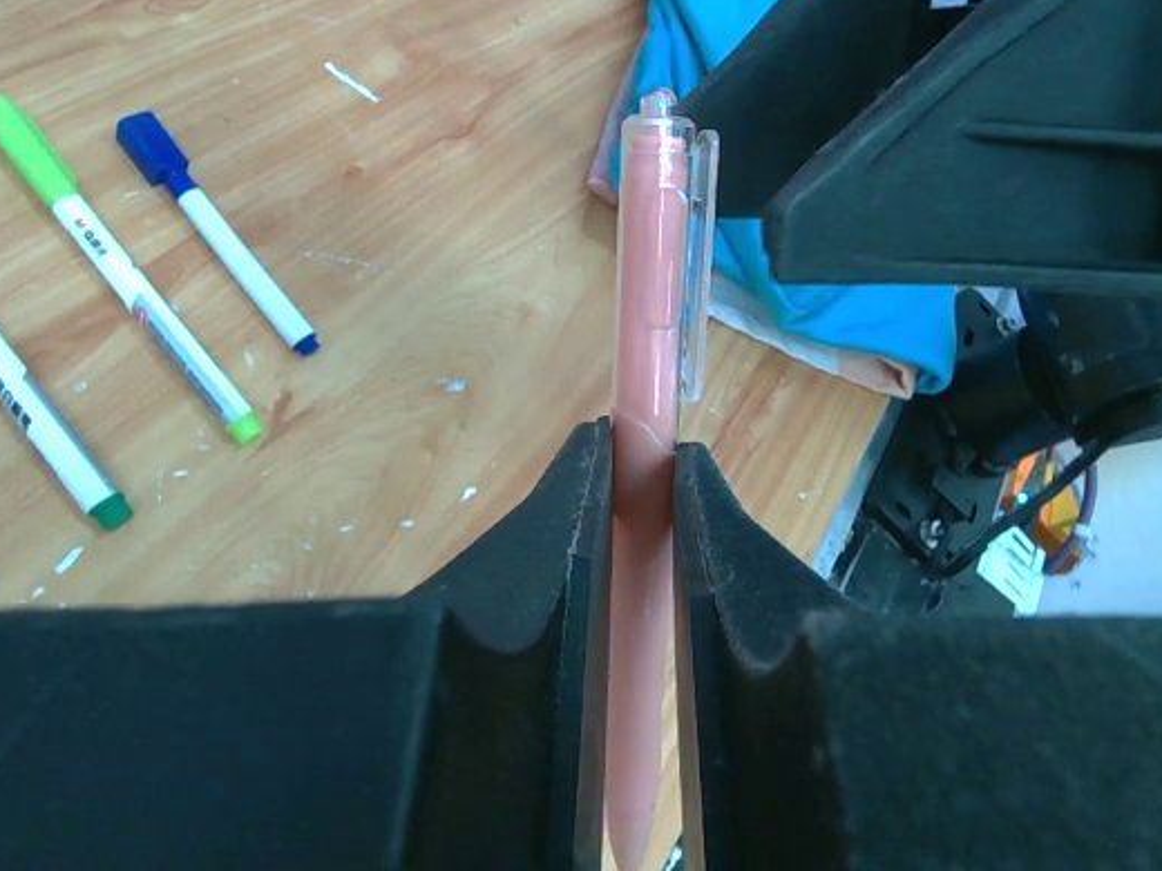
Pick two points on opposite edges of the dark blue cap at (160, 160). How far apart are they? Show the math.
Real size ≈ 3.1 cm
Endpoints: (128, 117), (183, 190)
Size in the image = √((183 − 128)² + (190 − 117)²) = 91 px
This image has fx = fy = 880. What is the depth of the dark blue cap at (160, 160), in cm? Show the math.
Depth = focal length × real size ÷ size in the image = 880 × 3.1 ÷ 91 = 30.0 cm
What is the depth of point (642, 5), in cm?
51.2
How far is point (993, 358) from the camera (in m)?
0.452
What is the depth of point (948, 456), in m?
0.461
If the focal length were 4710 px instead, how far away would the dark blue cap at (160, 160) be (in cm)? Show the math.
Depth = focal length × real size ÷ size in the image = 4710 × 3.1 ÷ 91 = 160.5 cm
